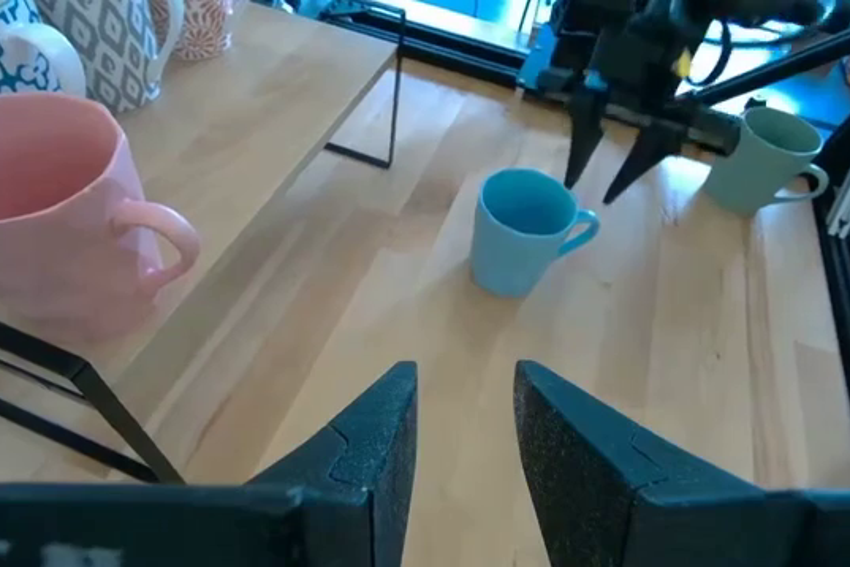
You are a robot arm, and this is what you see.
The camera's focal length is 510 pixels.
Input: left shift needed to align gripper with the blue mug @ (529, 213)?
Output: No.
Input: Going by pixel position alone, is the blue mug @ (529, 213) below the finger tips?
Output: No.
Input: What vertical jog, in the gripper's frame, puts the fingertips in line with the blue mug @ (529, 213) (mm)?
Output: Go 44 millimeters down.
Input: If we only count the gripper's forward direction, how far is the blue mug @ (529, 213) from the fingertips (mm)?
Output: Around 400 millimeters to go.
